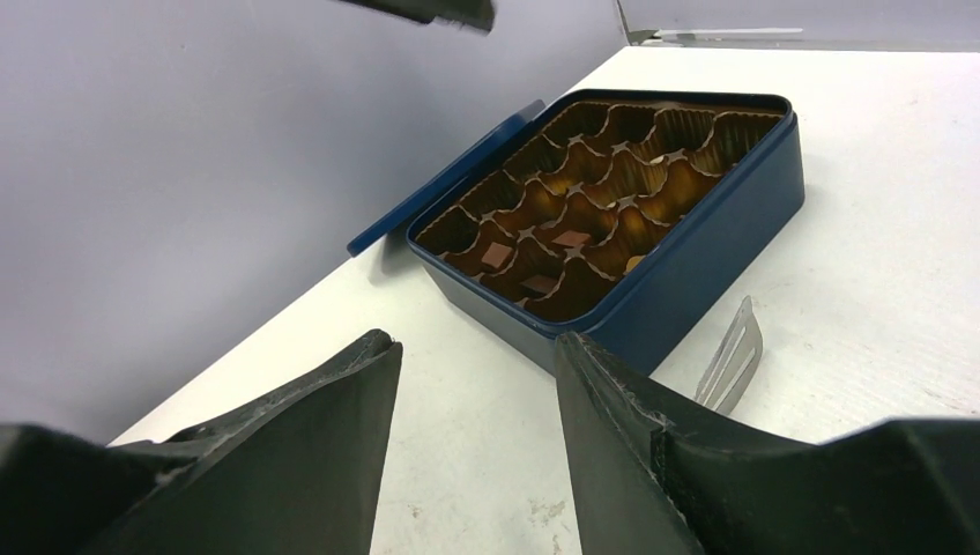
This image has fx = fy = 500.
What lateral correction lines the TCP up with the blue lid? Measure in meters. Roughly is fine.

0.01 m to the right

Tool tip moves 0.02 m along its heading. Still short of the blue box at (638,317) afterwards?
1. No
2. Yes

2

what's the forward distance to the blue lid from the fingertips along the gripper's pointing direction
1. 0.12 m
2. 0.24 m
3. 0.06 m
4. 0.03 m

2

Need to know: does aligning with the blue box require a leftward move of the jaws?
1. No
2. Yes

1

